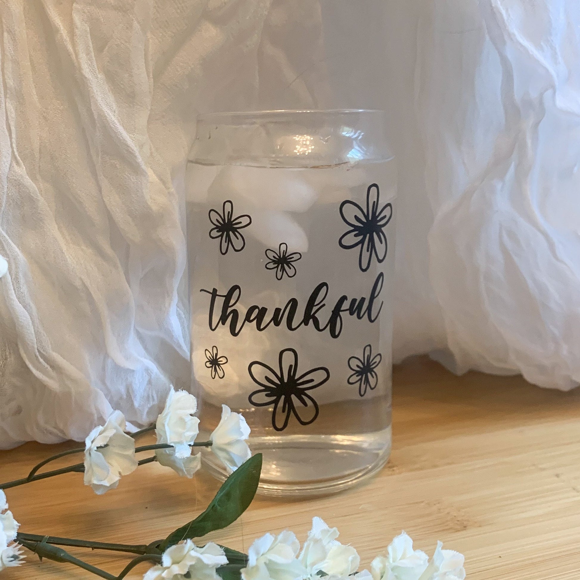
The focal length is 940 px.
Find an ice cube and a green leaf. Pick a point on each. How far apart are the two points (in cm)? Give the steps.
Ice cube: at (266, 188), depth ≈ 32.0 cm
Green leaf: at (223, 504), depth ≈ 27.9 cm
Gap across the image ≈ 9.9 cm
Depth gap = 32.0 − 27.9 = 4.1 cm
Distance = √(gap across the image² + depth gap²) = √(9.9² + 4.1²) = 10.7 cm
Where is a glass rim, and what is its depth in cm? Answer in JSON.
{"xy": [285, 114], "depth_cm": 31.3}
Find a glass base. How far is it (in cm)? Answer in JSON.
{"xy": [313, 462], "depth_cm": 33.1}
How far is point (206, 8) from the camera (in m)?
0.328
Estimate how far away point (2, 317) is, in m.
0.326
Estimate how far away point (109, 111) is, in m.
0.318
